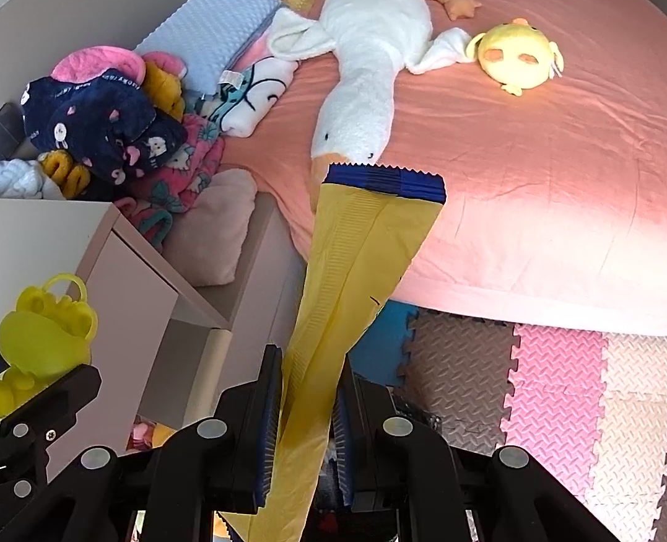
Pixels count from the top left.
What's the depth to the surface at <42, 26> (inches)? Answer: 20.1
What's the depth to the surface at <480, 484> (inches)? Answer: 2.6
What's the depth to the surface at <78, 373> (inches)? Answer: 5.0
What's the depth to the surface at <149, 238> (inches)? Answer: 22.9
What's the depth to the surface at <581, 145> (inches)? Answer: 24.8
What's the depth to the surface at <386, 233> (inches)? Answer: 4.2
